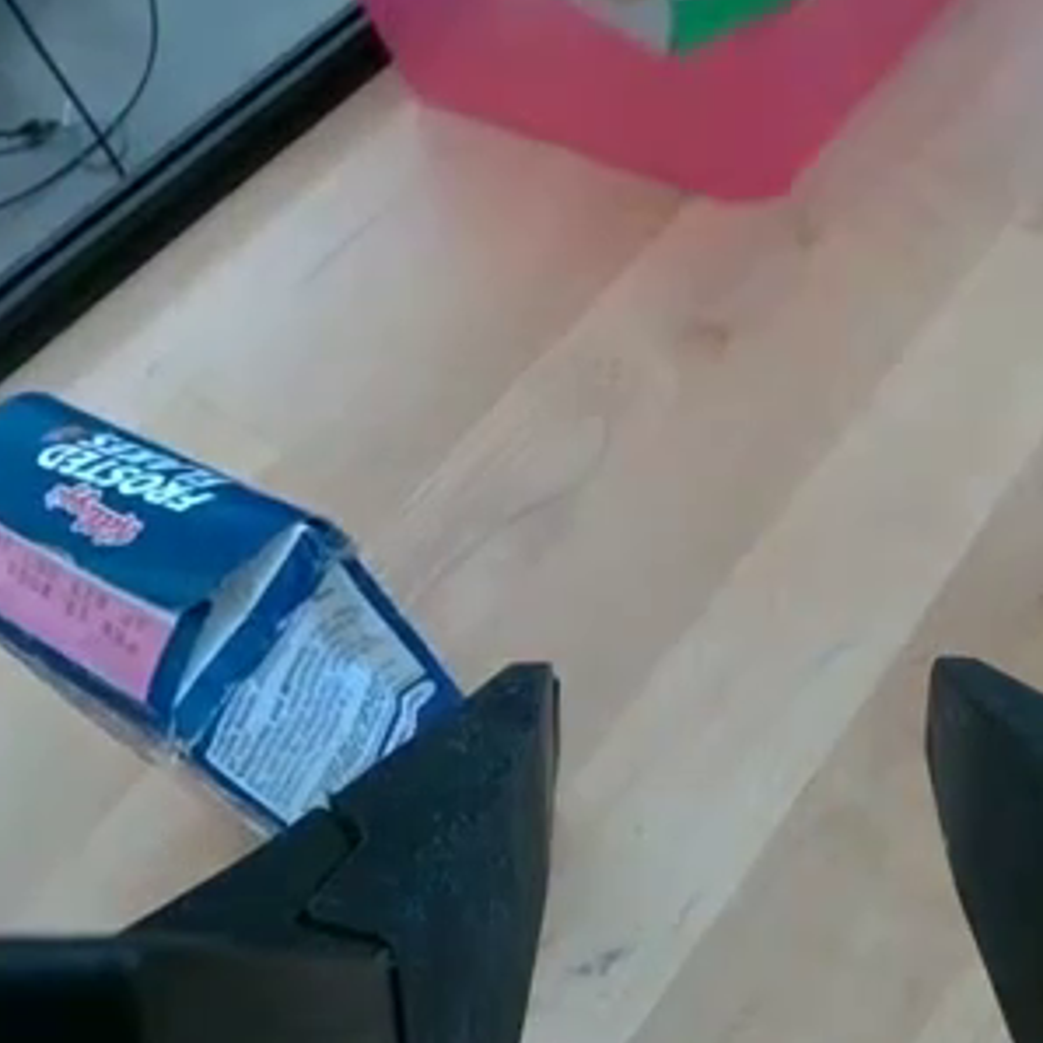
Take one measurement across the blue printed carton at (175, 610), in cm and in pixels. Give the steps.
Actual span ≈ 4.2 cm
Endpoints: (104, 716), (257, 490)
Apparent span = sqrt((257 - 104)^2 + (716 - 490)^2) = 273 px
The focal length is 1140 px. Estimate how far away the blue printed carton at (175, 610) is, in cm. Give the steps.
Distance from the camera = focal length * actual span / apparent span = 1140 * 4.2 / 273 = 17.5 cm
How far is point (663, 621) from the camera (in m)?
0.288
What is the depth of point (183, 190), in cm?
41.5
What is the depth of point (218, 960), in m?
0.041
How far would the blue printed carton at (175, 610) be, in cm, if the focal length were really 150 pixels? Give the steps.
Distance from the camera = focal length * actual span / apparent span = 150 * 4.2 / 273 = 2.3 cm
